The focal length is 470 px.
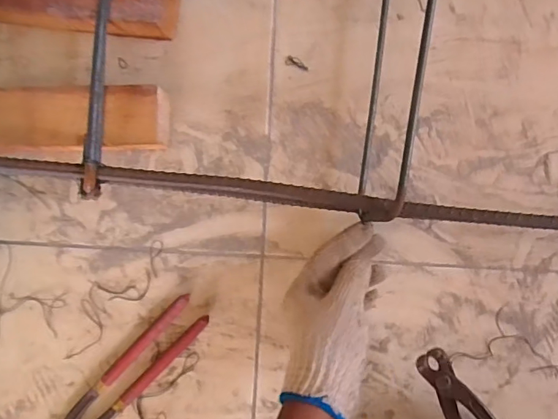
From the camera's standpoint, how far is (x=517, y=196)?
0.462 meters

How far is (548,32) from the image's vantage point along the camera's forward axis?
1.541ft

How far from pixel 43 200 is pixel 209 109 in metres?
0.205

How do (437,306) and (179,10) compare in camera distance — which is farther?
(179,10)

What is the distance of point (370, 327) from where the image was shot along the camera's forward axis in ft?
1.536

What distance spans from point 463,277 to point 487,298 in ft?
0.103

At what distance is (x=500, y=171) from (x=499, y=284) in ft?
0.377

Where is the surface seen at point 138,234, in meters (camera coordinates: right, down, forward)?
(-0.148, 0.028, 0.503)

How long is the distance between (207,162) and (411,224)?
0.732 ft

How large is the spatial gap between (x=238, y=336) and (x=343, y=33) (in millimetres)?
336

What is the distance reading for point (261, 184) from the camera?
380 millimetres

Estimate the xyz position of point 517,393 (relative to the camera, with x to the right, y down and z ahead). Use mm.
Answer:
(240, 184, 451)

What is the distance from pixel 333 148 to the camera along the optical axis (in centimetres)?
48.6

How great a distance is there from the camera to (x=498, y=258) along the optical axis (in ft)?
1.516

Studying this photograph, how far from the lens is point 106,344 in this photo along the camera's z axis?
1.631 ft

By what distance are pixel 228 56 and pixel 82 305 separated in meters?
0.308

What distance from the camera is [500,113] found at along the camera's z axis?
46.9cm

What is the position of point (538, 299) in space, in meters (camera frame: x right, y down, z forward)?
(0.261, 0.091, 0.455)

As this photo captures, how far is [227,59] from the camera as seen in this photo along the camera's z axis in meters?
0.506
